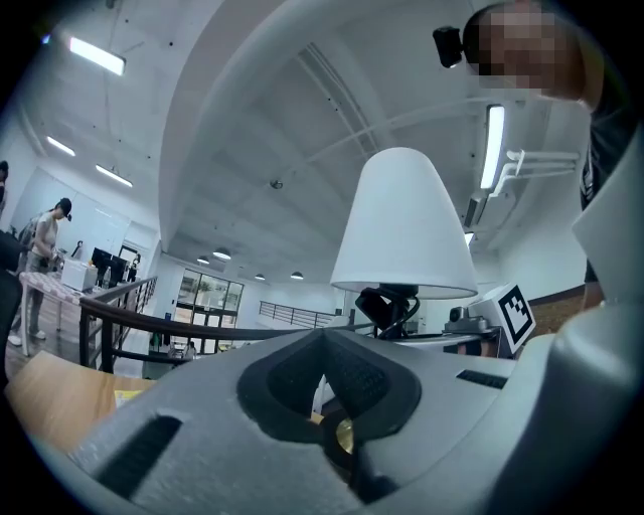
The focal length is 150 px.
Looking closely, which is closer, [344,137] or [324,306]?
[344,137]

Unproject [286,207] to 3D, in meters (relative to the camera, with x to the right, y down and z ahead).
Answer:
(-0.986, -1.322, 4.031)

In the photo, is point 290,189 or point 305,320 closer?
point 290,189

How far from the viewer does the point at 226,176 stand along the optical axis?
3.04 m

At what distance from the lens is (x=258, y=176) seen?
119.84 inches

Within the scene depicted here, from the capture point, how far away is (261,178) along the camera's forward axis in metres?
3.10

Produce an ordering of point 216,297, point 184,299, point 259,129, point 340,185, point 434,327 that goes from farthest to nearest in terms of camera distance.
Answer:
1. point 216,297
2. point 184,299
3. point 434,327
4. point 340,185
5. point 259,129

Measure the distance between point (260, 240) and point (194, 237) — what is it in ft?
12.20

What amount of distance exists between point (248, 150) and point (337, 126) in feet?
5.70

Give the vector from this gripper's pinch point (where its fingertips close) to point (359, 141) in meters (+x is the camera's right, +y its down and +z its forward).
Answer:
(0.546, -1.730, 1.775)

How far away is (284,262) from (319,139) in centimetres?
639.5

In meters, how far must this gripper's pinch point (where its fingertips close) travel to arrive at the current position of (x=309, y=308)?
7.55

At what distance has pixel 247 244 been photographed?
644.7 centimetres

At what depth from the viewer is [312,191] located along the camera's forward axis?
3384mm

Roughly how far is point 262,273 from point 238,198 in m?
5.23

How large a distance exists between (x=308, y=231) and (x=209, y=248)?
545.9cm

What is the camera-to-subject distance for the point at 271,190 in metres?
3.43

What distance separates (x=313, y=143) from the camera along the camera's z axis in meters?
2.23

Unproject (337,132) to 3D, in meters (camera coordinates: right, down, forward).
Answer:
(0.245, -1.934, 1.989)

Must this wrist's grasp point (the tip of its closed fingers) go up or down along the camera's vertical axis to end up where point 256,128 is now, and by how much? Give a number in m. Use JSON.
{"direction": "up", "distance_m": 2.169}

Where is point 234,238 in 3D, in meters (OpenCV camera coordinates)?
(-3.759, -0.715, 6.021)

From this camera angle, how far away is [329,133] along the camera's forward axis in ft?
6.63

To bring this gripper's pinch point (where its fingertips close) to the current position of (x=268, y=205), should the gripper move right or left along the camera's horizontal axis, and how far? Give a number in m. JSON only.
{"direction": "left", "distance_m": 1.517}

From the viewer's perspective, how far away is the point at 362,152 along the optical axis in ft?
6.61

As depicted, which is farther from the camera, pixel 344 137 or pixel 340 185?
pixel 340 185

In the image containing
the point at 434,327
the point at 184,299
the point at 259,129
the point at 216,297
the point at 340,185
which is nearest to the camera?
the point at 259,129

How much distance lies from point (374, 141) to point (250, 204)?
3576mm
